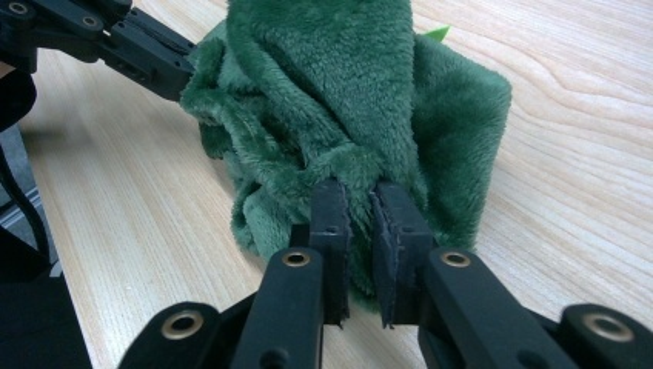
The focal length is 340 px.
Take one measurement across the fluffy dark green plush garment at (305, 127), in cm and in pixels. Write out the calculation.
True span ~ 13.2 cm
Edges: (182, 96), (488, 175)
Span in the image = sqrt((488 - 182)**2 + (175 - 96)**2) = 316 px
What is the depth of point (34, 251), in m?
0.409
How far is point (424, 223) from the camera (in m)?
0.076
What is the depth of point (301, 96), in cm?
10.5
